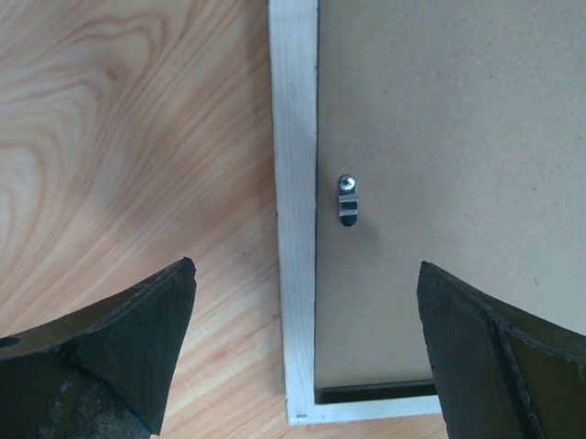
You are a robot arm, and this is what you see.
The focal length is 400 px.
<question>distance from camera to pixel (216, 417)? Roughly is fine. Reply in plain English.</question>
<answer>Around 23 centimeters.</answer>
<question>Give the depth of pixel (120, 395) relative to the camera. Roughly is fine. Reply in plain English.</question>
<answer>About 9 centimeters.</answer>
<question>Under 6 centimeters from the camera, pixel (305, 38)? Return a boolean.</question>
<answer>false</answer>
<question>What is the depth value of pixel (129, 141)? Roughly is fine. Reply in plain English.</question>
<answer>It's 16 centimeters away.</answer>
